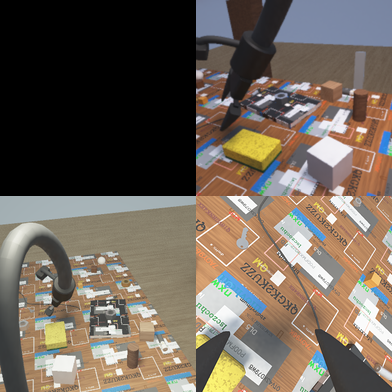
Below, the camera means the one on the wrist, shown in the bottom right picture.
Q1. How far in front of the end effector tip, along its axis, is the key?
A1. Measured along the approach axis, the fingertips are short of the key by 12 cm.

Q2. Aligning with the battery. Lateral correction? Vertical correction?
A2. Before approaching the battery, the arm must first move 19 cm right and 13 cm down.

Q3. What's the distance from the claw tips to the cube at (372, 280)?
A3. The Euclidean distance from the gripper fingertips to the cube at (372, 280) is 24 cm.

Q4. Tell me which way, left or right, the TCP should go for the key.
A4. The lateral correction needed for the key is to the left.

